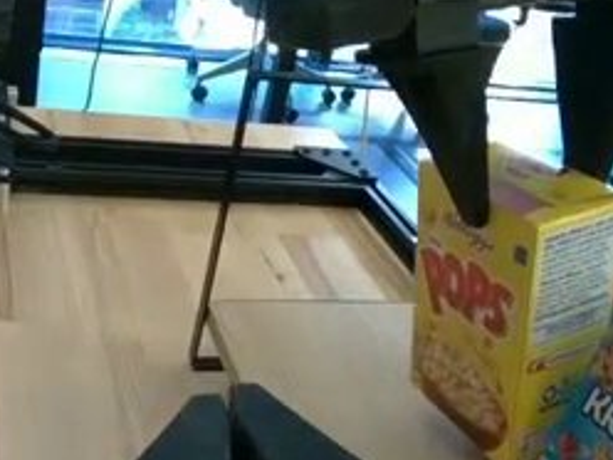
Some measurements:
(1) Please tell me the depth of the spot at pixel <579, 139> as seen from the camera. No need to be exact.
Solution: Roughly 13 inches.
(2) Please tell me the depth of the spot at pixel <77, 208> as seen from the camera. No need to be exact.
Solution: Roughly 24 inches.
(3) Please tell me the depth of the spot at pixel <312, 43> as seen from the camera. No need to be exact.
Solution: Roughly 10 inches.
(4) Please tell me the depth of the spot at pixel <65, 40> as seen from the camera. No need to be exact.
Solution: Roughly 129 inches.
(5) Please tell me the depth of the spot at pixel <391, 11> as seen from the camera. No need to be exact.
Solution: Roughly 11 inches.
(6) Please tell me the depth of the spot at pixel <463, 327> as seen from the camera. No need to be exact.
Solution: Roughly 14 inches.
